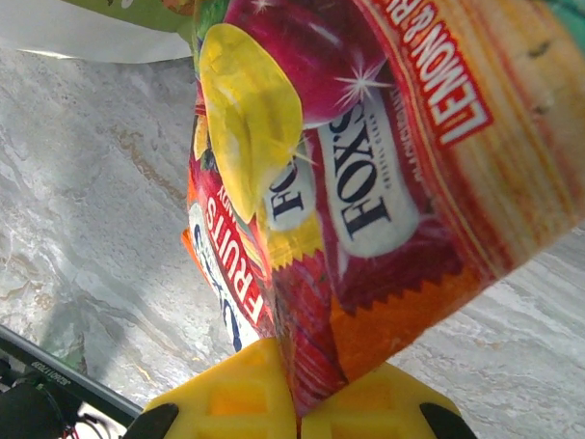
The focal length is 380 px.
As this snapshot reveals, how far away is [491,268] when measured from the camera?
0.049m

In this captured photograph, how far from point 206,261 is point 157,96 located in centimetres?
14.4

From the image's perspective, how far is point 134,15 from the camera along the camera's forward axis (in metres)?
0.163

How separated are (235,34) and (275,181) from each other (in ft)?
0.121

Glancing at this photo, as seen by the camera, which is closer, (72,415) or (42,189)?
(42,189)

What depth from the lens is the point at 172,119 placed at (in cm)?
23.1

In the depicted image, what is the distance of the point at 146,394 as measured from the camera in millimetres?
301

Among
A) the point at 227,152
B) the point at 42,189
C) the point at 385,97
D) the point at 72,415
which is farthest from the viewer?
the point at 72,415

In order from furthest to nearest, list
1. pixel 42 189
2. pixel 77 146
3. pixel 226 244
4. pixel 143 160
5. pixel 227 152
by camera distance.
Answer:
1. pixel 42 189
2. pixel 77 146
3. pixel 143 160
4. pixel 226 244
5. pixel 227 152

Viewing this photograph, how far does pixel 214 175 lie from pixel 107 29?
0.360ft

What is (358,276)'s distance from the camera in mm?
55

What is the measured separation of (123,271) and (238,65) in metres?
0.239

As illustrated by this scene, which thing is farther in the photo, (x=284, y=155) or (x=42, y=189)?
(x=42, y=189)

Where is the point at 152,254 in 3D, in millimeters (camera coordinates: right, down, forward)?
(-98, 24, 263)

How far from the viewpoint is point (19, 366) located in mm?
350

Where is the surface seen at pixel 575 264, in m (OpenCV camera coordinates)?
(0.127, 0.020, 0.166)

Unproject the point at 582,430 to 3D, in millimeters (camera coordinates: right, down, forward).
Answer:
(140, 102, 180)

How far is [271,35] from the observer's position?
0.074m

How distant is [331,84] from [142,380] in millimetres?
308

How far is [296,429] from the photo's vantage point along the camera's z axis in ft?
0.188

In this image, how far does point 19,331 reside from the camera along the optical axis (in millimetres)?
352

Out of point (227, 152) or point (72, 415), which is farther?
point (72, 415)
